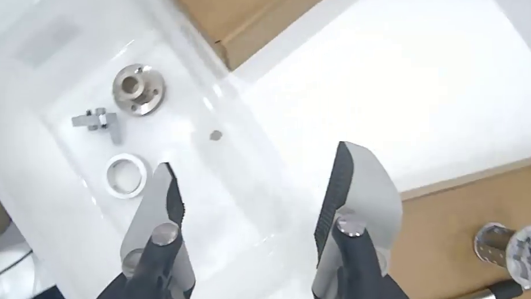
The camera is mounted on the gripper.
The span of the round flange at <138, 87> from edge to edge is 0.052m.
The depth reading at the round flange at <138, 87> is 0.294m.
